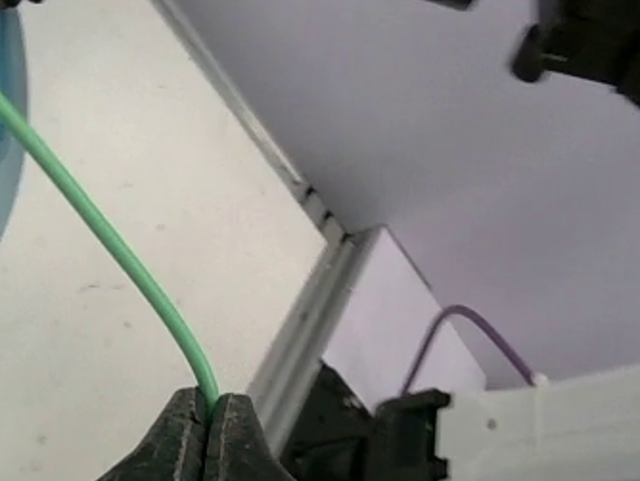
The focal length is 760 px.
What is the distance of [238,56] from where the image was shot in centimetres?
68.3

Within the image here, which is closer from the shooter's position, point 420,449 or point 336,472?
point 420,449

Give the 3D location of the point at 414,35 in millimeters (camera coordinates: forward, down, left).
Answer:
(634, -163, -74)

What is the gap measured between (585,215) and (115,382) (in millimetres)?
441

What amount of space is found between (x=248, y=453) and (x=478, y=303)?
70.0 cm

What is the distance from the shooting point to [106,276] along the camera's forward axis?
0.481m

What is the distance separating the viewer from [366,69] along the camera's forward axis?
2.166ft

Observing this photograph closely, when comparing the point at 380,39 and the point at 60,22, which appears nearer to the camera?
the point at 60,22

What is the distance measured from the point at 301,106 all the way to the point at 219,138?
0.110 meters

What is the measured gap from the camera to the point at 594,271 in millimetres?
720

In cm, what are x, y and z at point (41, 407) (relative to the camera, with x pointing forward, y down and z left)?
(41.3, 9.5, 16.0)

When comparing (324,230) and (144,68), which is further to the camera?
(324,230)

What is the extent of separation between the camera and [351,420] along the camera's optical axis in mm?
615

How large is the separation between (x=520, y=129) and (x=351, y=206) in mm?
173

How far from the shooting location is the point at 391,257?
2.495ft

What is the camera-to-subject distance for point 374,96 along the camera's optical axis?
0.674m

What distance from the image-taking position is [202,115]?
23.99 inches
